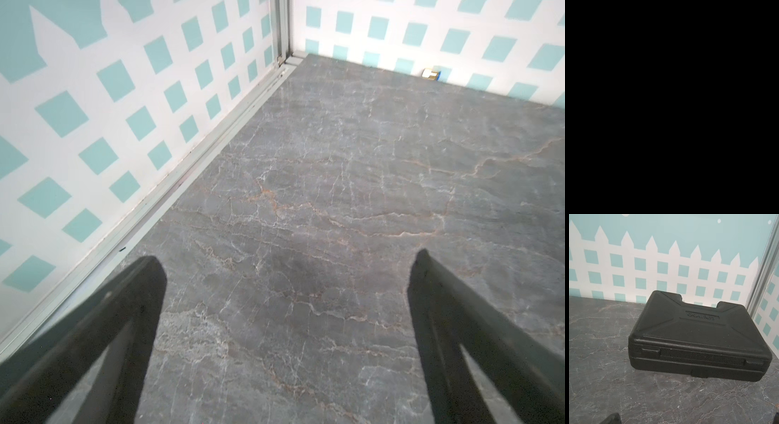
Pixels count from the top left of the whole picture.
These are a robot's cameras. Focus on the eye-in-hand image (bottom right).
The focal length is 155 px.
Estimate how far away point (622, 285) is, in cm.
45.2
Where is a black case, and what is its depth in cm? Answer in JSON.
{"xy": [695, 332], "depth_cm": 25.9}
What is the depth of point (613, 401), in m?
0.211
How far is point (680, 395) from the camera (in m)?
0.237
